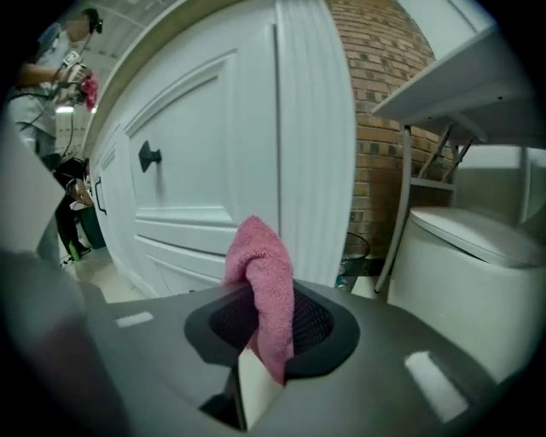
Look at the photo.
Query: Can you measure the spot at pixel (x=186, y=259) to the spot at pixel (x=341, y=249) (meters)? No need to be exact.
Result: Approximately 0.18m
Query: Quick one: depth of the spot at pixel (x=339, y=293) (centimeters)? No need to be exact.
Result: Approximately 7cm
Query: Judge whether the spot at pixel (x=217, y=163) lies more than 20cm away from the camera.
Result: No
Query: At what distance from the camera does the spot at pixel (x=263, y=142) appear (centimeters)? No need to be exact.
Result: Approximately 8cm
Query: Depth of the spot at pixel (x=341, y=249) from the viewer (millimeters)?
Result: Approximately 96mm
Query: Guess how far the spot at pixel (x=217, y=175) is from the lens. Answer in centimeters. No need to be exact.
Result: Approximately 10cm
